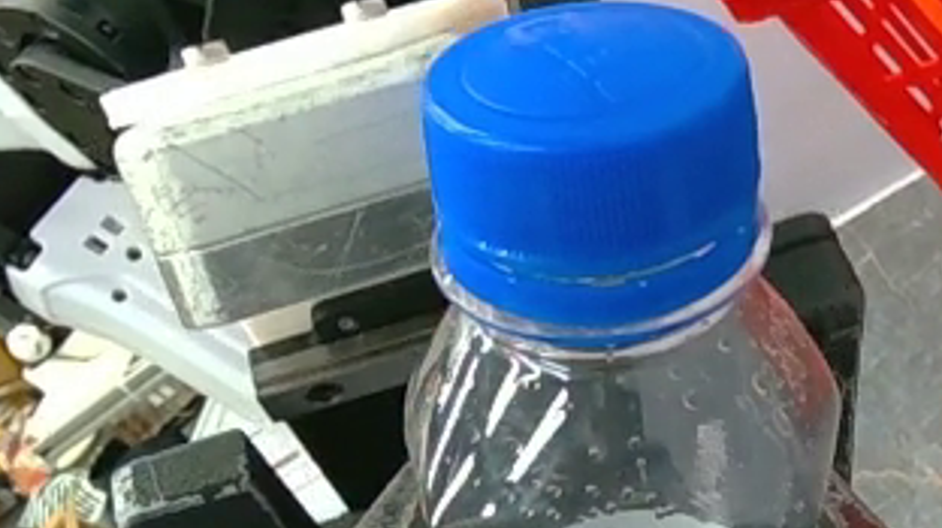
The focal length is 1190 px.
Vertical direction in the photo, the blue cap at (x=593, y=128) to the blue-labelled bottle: down.
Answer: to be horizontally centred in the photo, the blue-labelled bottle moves left.
